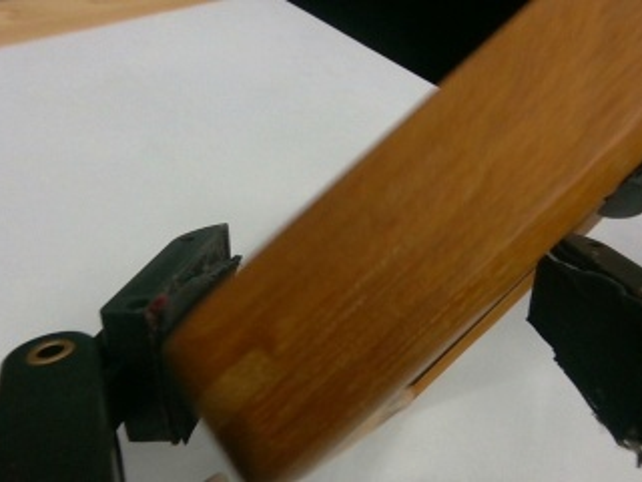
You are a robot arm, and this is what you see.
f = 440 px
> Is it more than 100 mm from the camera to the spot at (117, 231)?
Yes
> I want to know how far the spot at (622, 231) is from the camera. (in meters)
It's 0.356 m away.
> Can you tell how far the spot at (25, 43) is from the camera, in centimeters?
The spot at (25, 43) sits about 29.5 cm away.
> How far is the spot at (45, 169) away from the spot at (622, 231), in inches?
Looks like 16.5 in.
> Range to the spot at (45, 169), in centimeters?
The camera is 22.9 cm from the spot at (45, 169).
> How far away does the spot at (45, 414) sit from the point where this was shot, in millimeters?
The spot at (45, 414) sits about 55 mm away.
